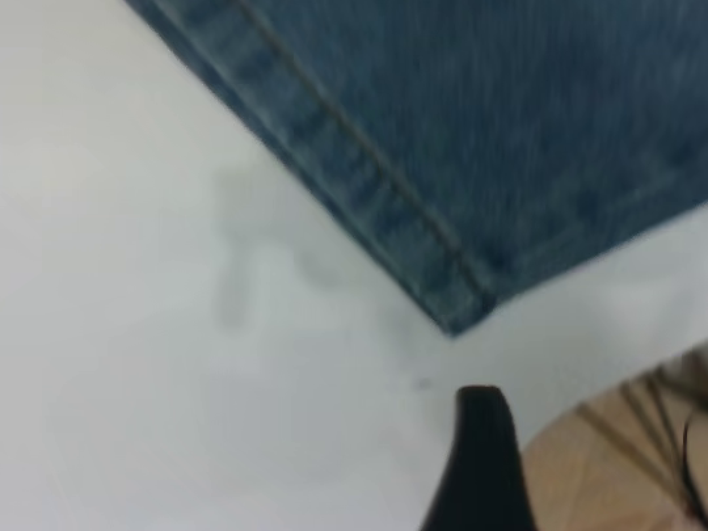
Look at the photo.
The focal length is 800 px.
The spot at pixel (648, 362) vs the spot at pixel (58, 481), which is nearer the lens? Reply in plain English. Of the spot at pixel (648, 362) and the spot at pixel (58, 481), nearest the camera position is the spot at pixel (648, 362).
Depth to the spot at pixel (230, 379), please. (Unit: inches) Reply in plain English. In camera coordinates, the spot at pixel (230, 379) has a depth of 10.0 inches.
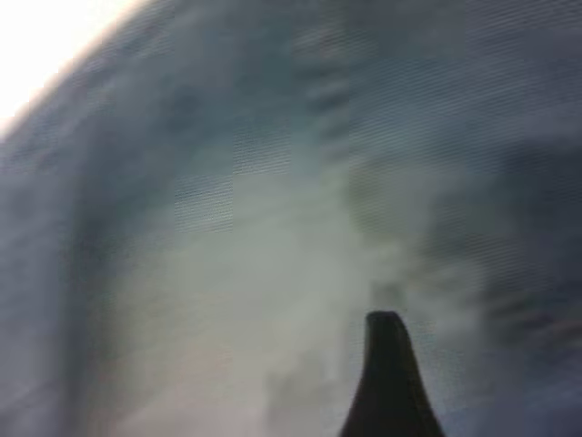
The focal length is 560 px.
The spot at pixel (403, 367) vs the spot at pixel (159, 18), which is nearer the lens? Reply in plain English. Of the spot at pixel (403, 367) and the spot at pixel (159, 18), nearest the camera position is the spot at pixel (403, 367).
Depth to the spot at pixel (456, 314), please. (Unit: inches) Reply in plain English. In camera coordinates, the spot at pixel (456, 314) has a depth of 6.3 inches.
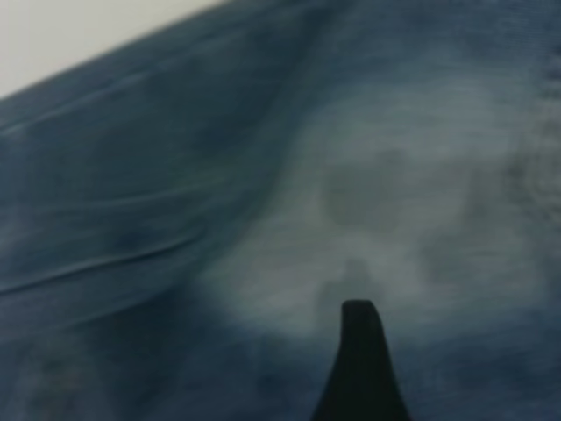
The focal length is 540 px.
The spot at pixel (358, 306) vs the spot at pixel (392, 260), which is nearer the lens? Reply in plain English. Of the spot at pixel (358, 306) and the spot at pixel (392, 260), nearest the camera position is the spot at pixel (358, 306).
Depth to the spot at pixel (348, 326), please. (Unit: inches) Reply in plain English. In camera coordinates, the spot at pixel (348, 326) has a depth of 4.4 inches.
